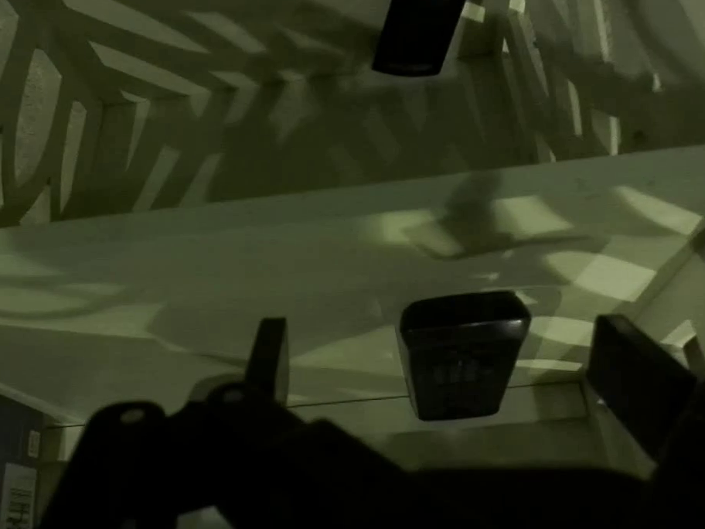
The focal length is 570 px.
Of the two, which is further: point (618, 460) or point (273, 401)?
point (618, 460)

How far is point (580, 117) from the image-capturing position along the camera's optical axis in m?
0.32

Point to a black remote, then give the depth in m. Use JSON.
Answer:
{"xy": [464, 358], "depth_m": 0.255}

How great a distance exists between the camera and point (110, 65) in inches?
19.81

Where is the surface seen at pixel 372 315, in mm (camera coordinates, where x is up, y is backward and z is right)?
(-23, -252, 9)

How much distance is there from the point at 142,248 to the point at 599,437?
0.29 m

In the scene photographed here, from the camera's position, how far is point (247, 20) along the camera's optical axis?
473 mm

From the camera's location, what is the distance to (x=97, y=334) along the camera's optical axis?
25.1 centimetres

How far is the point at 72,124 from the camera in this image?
19.01 inches

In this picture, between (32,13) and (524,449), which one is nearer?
(524,449)

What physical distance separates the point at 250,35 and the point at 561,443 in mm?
399

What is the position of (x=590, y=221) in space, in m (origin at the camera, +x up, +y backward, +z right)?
(0.014, -0.194, 0.080)

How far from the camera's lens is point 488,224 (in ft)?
0.63

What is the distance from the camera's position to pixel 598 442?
1.145 ft

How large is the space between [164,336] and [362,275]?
10.2cm

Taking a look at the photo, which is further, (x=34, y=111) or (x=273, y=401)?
(x=34, y=111)

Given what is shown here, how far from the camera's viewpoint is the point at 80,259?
192 millimetres

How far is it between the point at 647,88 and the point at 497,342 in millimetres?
125
